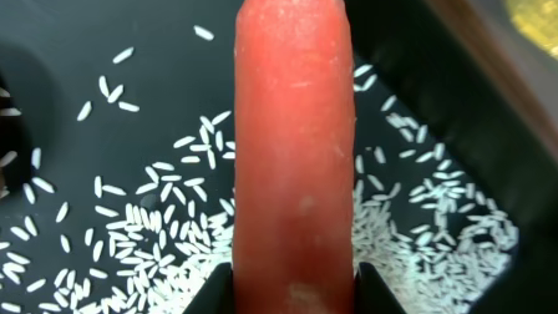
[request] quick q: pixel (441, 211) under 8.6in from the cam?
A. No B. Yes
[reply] B
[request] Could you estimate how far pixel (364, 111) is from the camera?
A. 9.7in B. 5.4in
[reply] B
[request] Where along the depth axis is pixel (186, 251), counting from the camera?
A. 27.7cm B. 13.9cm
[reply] B
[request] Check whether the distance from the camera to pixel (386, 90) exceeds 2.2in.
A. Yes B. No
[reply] A
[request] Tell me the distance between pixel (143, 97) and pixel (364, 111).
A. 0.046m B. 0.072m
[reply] B
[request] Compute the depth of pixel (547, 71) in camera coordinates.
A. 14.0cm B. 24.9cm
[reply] A
